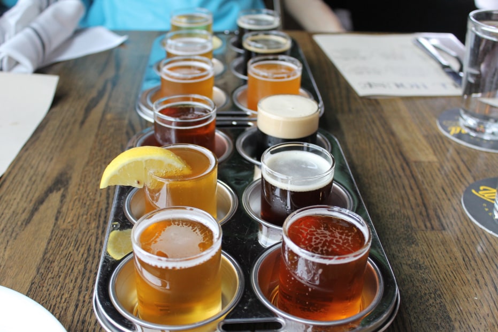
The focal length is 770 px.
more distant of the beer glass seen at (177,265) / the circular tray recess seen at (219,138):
circular tray recess
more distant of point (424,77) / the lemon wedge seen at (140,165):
point (424,77)
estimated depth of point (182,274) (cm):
52.0
